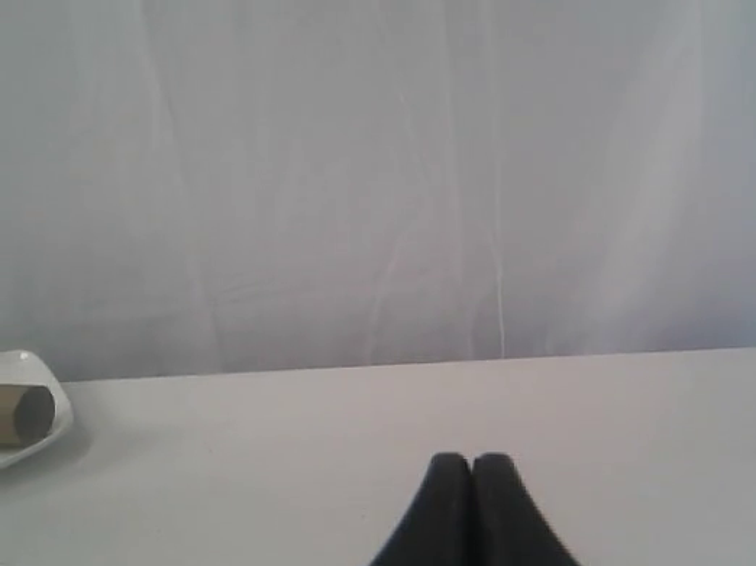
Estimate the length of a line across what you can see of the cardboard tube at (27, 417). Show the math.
Real span: about 4.7 cm
Edge pixels: (27, 385), (27, 445)
Apparent span = 445 - 385 = 60 px
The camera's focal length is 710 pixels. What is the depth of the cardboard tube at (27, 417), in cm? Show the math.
Depth = focal length * real span / apparent span = 710 * 4.7 / 60 = 55.6 cm
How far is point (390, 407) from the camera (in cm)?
66.5
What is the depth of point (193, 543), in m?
0.476
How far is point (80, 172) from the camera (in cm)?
70.7
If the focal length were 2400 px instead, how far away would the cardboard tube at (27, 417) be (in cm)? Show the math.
Depth = focal length * real span / apparent span = 2400 * 4.7 / 60 = 188.0 cm
